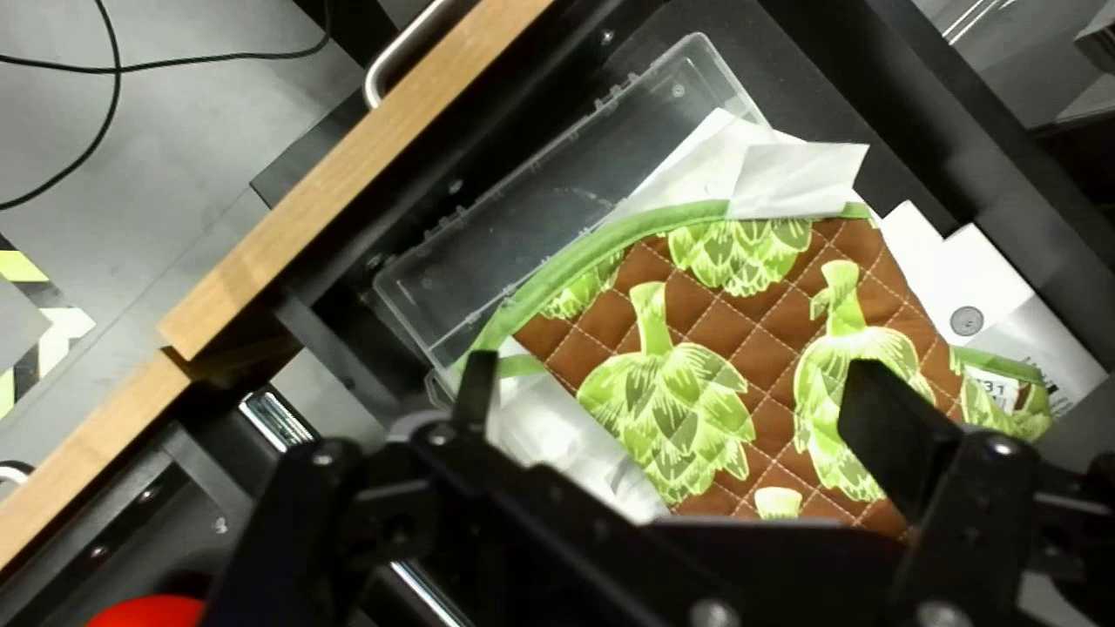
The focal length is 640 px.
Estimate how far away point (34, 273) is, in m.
1.07
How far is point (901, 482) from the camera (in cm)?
13.4
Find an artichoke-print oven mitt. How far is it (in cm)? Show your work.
Position in the image: (699, 319)
Opposite edges: (657, 489), (885, 249)
Apparent size = sqrt((885 - 657)^2 + (489 - 249)^2) = 331 px
Physical size: about 13.6 cm
Distance from the camera = focal length * physical size / apparent size = 640 * 13.6 / 331 = 26.3 cm
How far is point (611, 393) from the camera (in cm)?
26.5
